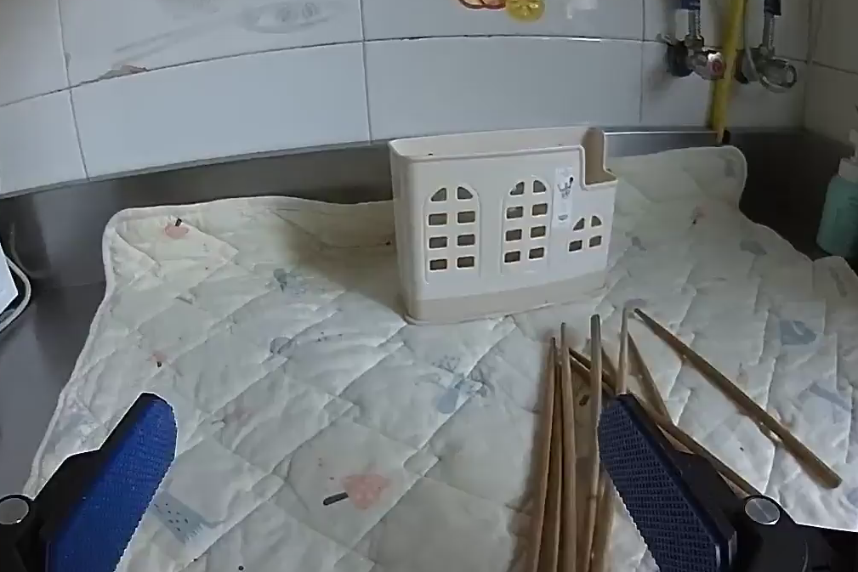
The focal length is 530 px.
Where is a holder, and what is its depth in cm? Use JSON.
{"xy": [506, 228], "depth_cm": 40.6}
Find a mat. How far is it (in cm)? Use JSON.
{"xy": [298, 382], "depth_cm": 37.1}
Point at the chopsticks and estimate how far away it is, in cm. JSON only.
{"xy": [570, 467], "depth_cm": 27.3}
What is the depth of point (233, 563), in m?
0.231
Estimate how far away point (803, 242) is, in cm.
52.2
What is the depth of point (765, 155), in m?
0.586
